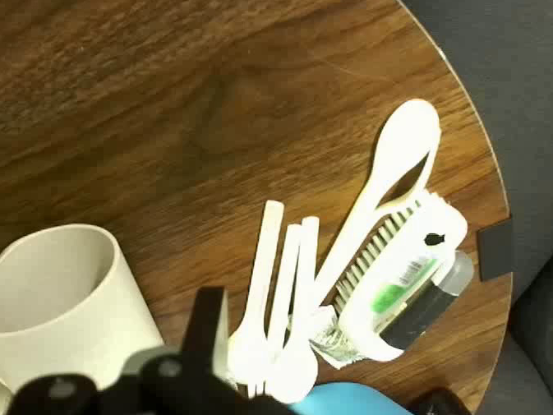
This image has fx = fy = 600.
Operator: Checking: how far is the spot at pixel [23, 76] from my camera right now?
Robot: Its depth is about 11.2 inches.
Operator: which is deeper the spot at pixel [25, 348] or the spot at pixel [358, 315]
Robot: I'd go with the spot at pixel [358, 315].
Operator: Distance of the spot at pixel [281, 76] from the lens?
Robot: The spot at pixel [281, 76] sits about 12.5 inches away.
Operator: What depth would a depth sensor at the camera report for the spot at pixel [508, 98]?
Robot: About 48.2 inches from the camera.
